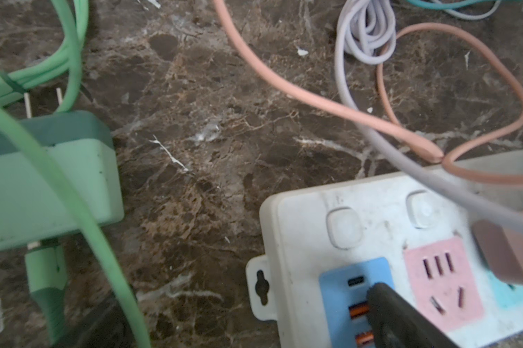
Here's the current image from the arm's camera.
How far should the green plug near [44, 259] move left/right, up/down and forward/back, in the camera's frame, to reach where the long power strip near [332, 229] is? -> Right 4.5 inches, then up 0.3 inches, then forward 0.3 inches.
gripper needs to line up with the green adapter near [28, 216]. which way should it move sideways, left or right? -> Left.
